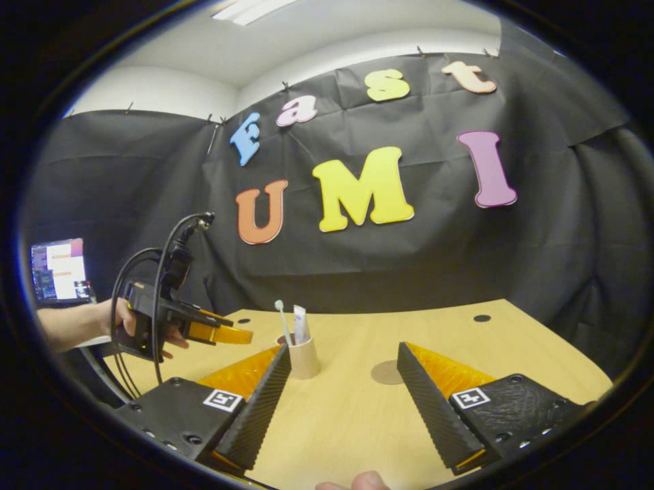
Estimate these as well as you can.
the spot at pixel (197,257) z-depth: 112 cm
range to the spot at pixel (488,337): 37 cm
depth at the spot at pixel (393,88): 74 cm
